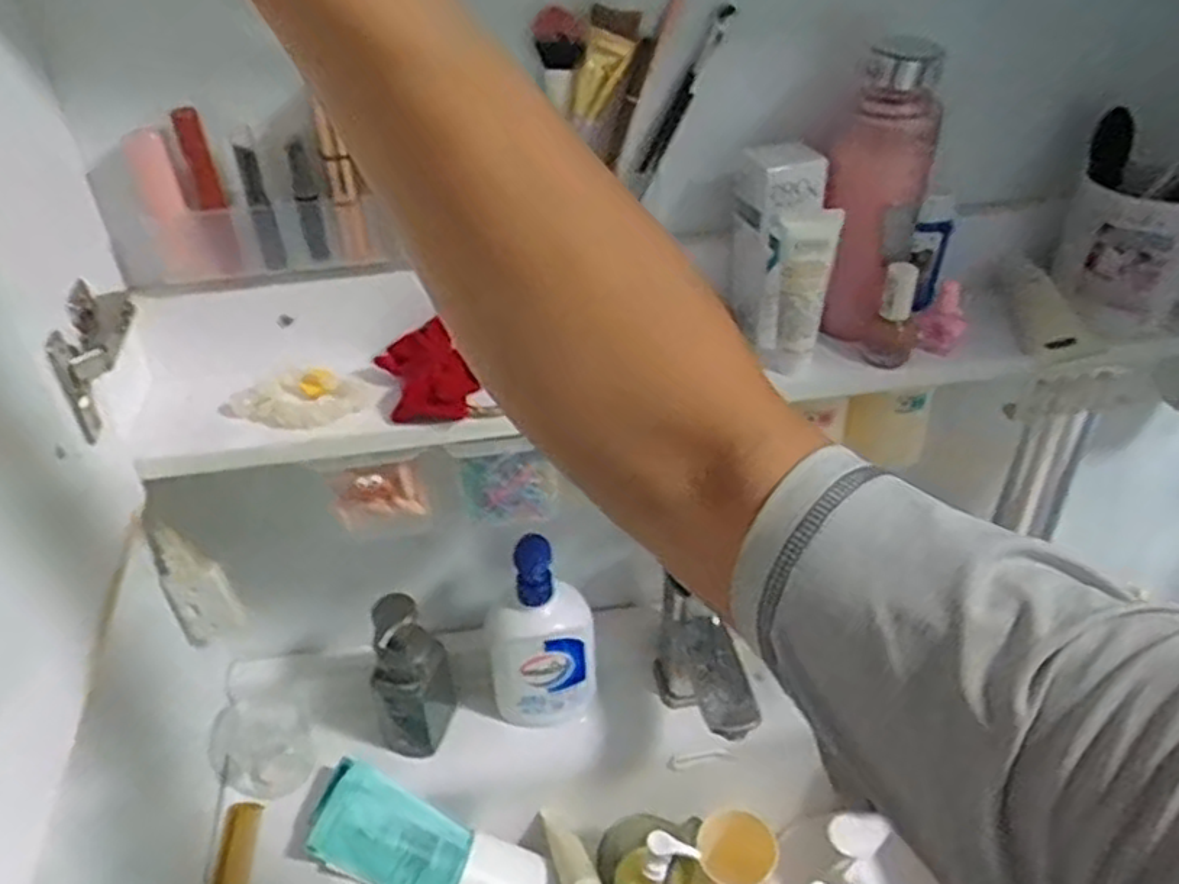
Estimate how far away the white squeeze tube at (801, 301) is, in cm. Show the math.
Endpoints: (813, 208), (776, 372)
True size ≈ 10.5 cm
Size in the image = sqrt((813 - 776)^2 + (372 - 208)^2) = 168 px
Focal length ≈ 880 px
Depth = focal length * true size / size in the image = 880 * 10.5 / 168 = 55.0 cm
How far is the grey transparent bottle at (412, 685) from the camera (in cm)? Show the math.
Endpoints: (392, 592), (428, 757)
True size ≈ 14.0 cm
Size in the image = sqrt((428 - 392)^2 + (757 - 592)^2) = 169 px
Depth = focal length * true size / size in the image = 880 * 14.0 / 169 = 72.9 cm
